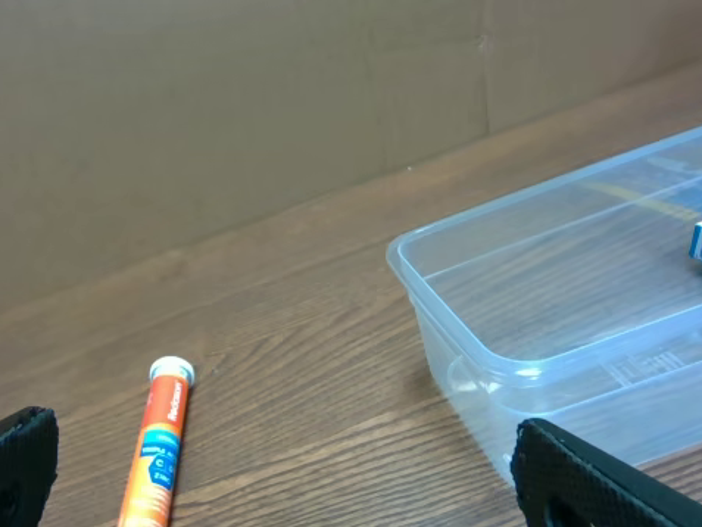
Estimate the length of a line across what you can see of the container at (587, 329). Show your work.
Real size ≈ 15.7 cm
Edges: (567, 175), (666, 454)
Apparent size = √((666 − 567)² + (454 − 175)²) = 296 px
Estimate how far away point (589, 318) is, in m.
0.32
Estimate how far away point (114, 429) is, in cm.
36.5
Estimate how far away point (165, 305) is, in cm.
50.4
